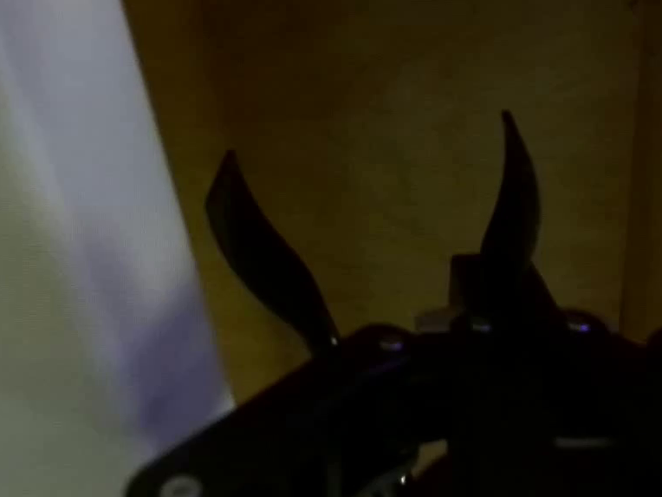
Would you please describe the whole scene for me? A dark gripper reaches up from the bottom of the view, with its two curved, pointed fingers held open. Behind it is a plain, dimly lit brown surface, and a pale area with a bluish-purple shadow runs down the left side. No object is visible between the fingers.
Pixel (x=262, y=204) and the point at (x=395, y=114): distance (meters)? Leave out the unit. 0.075
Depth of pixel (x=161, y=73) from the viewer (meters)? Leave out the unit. 0.264
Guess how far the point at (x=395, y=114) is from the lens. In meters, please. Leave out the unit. 0.259
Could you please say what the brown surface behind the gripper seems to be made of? It looks like wood.
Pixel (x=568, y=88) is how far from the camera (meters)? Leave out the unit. 0.242
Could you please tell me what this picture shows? It shows a dark robotic gripper with two curved fingers spread apart over a dim, brownish surface, with a pale surface along the left side.
